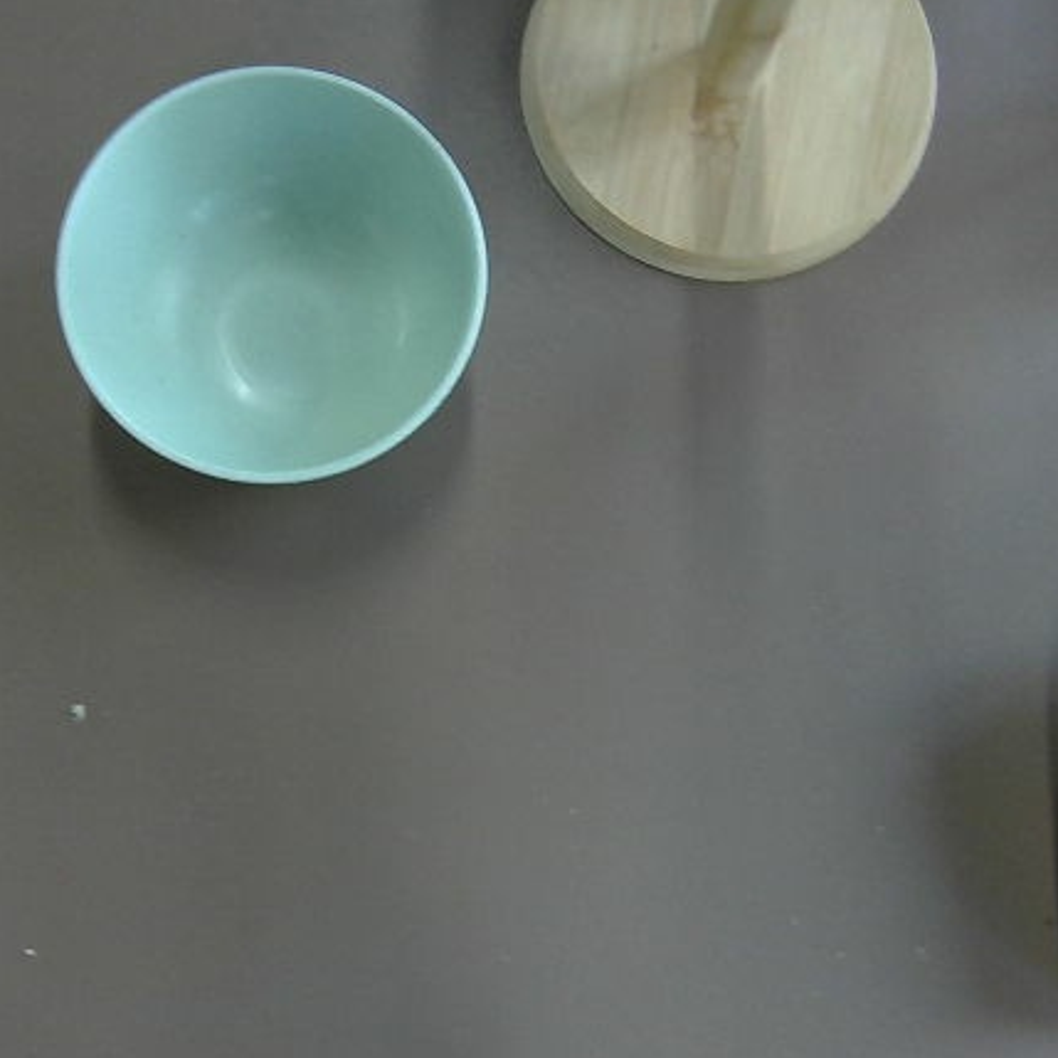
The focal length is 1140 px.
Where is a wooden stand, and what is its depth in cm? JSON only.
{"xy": [728, 124], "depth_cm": 40.9}
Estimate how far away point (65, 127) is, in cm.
42.2
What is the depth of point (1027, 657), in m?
0.400
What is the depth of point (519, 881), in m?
0.393
